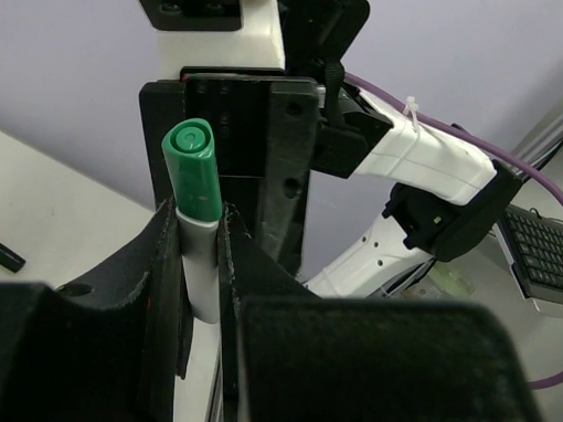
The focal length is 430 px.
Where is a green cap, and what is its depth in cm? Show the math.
Pixel: (189, 143)
Endpoints: (169, 174), (216, 168)
Apparent span = √((216 - 169)² + (174 - 168)²) = 47 px
Real span ≈ 1.3 cm
Depth = focal length × real span / apparent span = 430 × 1.3 / 47 = 11.9 cm
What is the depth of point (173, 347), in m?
0.113
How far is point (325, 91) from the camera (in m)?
0.267
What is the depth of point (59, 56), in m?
0.764
